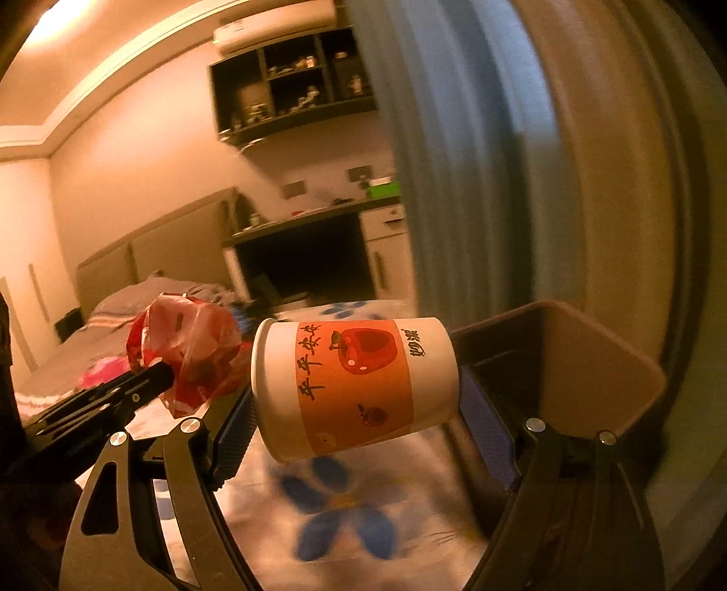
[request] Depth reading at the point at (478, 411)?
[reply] 9cm.
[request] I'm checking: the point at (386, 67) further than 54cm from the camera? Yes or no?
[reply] Yes.
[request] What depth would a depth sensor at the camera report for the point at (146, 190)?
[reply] 156cm.
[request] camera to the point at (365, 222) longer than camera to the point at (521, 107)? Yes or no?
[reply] Yes.
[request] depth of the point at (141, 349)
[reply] 15cm.
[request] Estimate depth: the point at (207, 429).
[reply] 7cm.
